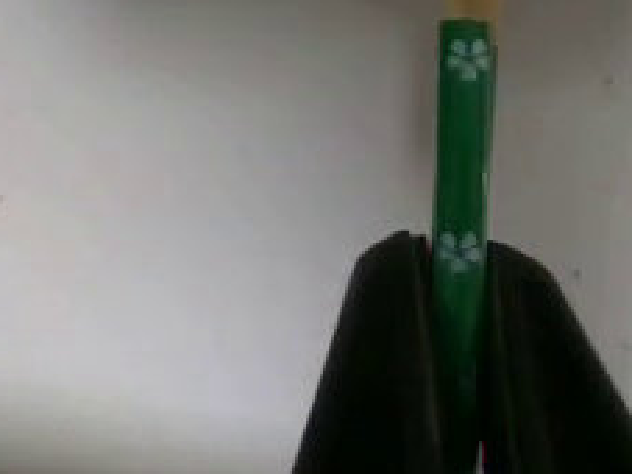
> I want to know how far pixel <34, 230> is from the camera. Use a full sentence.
Pixel <34, 230> appears at a camera distance of 18.7 cm.
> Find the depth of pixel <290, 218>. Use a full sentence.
The distance between the lens and pixel <290, 218> is 18.5 cm.
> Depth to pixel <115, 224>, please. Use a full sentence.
In this image, the depth of pixel <115, 224> is roughly 18.6 cm.
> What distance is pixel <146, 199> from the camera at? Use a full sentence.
The z-distance from the camera to pixel <146, 199> is 18.4 cm.
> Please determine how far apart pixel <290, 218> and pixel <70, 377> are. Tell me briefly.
Straight-line distance, pixel <290, 218> to pixel <70, 377>: 6.1 cm.
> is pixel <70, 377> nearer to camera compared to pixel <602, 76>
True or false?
false
